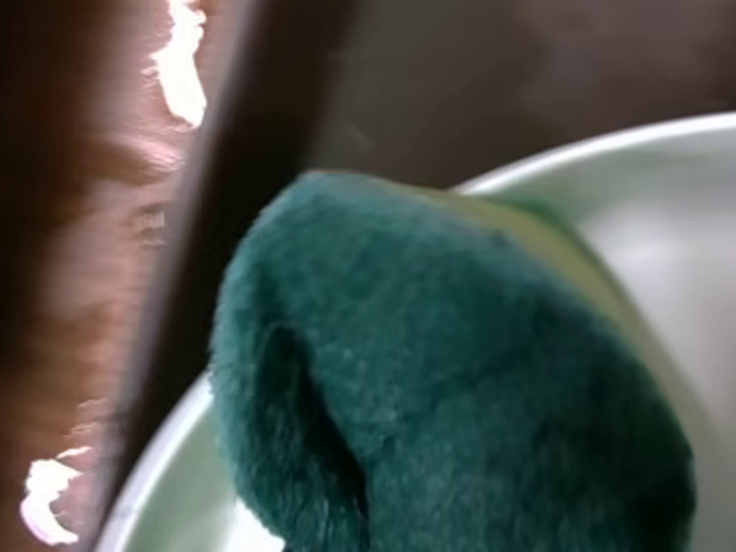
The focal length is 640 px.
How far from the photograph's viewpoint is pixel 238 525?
10.1 cm

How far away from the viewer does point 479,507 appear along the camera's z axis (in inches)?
2.61

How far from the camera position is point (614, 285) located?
3.45 inches

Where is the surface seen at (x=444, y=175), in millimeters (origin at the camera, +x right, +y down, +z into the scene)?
(12, -15, 96)

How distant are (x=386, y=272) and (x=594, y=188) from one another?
0.105 ft

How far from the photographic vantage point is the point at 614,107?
0.301ft

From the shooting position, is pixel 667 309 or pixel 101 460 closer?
pixel 667 309

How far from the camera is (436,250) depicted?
0.239 ft

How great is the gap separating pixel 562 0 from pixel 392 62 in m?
0.026

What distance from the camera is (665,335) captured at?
0.089m

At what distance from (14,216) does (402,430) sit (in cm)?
7.6

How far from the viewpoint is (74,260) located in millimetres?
107

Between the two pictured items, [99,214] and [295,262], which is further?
[99,214]

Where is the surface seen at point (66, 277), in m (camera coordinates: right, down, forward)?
(-0.049, 0.000, 0.107)

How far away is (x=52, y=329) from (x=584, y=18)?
9.7cm

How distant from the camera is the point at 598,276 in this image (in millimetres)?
87

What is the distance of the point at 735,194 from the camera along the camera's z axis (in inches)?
3.26

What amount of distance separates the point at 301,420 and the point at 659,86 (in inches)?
2.68

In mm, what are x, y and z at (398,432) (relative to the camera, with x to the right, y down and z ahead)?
(4, 18, 72)

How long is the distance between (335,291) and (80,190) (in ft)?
0.178

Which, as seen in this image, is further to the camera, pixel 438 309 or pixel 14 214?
pixel 14 214
